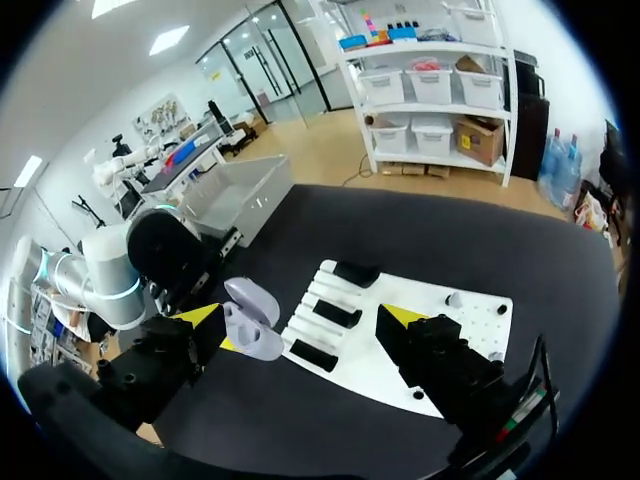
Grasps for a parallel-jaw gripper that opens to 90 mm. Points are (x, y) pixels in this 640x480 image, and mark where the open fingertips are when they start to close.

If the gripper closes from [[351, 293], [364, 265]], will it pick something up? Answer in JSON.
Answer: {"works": true}

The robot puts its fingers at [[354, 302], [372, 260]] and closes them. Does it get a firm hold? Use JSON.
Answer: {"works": true}

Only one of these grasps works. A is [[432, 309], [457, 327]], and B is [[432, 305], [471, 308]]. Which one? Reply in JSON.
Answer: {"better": "B", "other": "slips"}

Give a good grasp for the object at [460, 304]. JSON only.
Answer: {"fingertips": [[439, 299], [464, 315]]}

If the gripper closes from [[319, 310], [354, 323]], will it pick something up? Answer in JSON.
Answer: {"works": false, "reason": "finger_hits_object"}

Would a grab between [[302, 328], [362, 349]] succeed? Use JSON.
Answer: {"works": false, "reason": "misses"}

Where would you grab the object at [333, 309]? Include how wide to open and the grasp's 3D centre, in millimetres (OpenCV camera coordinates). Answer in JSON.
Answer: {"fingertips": [[333, 332], [346, 303]], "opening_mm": 42, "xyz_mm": [41, 108, 252]}

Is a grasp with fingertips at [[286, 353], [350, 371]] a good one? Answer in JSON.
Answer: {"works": true}

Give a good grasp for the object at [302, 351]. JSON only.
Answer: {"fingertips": [[310, 371], [326, 343]]}

